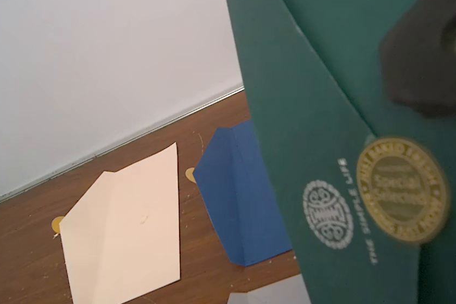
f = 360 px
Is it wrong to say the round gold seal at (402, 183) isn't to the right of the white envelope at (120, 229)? Yes
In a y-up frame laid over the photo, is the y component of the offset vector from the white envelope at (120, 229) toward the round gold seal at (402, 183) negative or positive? Positive
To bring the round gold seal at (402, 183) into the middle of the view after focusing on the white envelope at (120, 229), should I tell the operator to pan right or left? Right
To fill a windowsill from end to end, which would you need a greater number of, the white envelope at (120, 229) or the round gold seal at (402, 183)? The round gold seal
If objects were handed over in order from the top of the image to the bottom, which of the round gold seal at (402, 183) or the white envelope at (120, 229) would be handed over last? The white envelope
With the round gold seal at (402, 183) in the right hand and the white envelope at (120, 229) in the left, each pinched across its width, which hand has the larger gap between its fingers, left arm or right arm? Left arm
